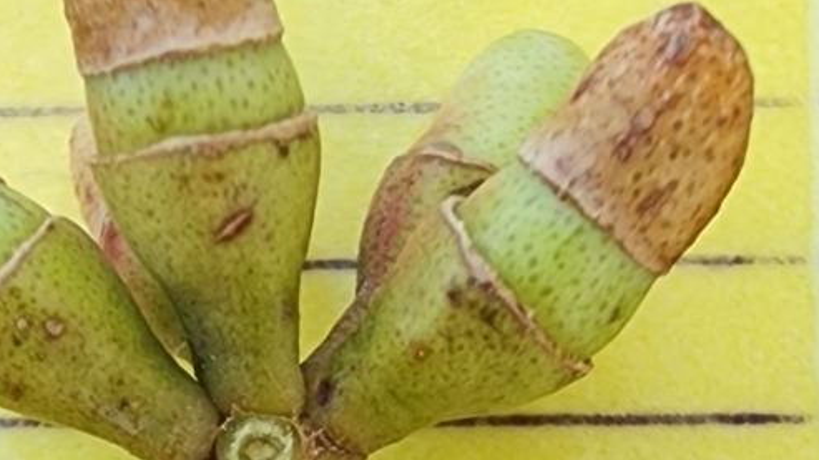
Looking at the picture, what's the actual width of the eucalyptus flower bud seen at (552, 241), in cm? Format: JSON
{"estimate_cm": 0.6}
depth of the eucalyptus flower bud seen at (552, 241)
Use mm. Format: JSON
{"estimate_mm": 83}
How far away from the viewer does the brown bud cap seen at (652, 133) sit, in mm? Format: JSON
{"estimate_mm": 82}
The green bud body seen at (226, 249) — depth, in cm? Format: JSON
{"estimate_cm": 8.5}
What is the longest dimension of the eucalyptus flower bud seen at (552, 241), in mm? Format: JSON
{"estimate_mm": 17}
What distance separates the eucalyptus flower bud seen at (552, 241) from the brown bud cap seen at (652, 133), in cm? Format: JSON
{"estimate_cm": 0.4}
